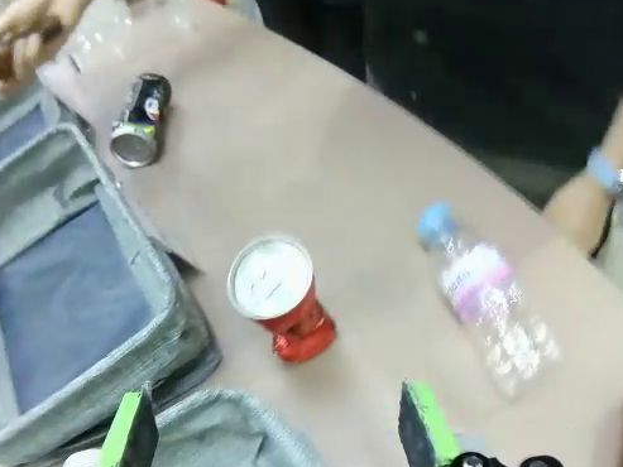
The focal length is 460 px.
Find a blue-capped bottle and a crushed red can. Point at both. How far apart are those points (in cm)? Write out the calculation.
Blue-capped bottle: pixel (483, 293), depth ≈ 31.4 cm
Crushed red can: pixel (269, 283), depth ≈ 26.9 cm
Gap across the image ≈ 16.0 cm
Depth gap = 31.4 - 26.9 = 4.5 cm
Straight-line distance = √(gap across the image² + depth gap²) = √(16.0² + 4.5²) = 16.6 cm
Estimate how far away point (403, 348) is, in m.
0.354
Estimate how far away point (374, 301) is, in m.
0.383
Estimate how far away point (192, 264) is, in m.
0.435
